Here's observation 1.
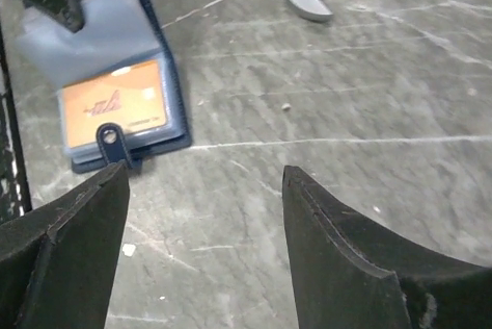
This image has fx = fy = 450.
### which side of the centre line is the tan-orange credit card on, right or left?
left

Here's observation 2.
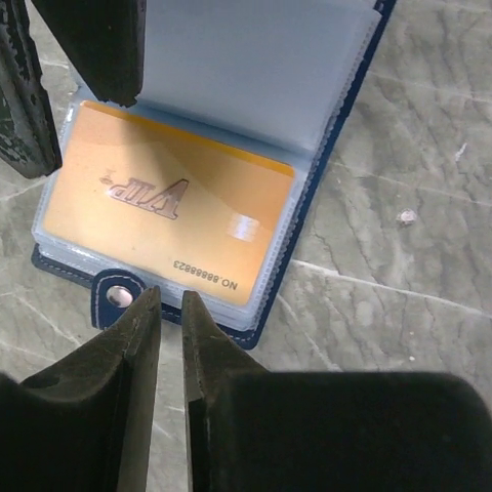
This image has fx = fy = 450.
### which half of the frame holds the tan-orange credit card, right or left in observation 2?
left

